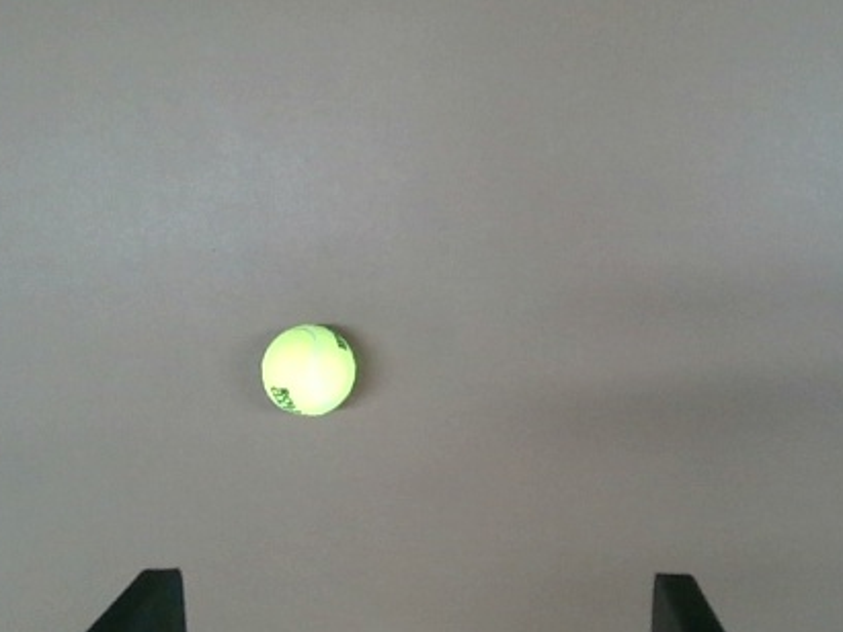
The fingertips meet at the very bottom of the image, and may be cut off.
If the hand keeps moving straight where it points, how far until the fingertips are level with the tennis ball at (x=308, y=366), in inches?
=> ~16.3 in
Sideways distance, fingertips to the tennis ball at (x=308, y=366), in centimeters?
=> Left by 10.6 cm
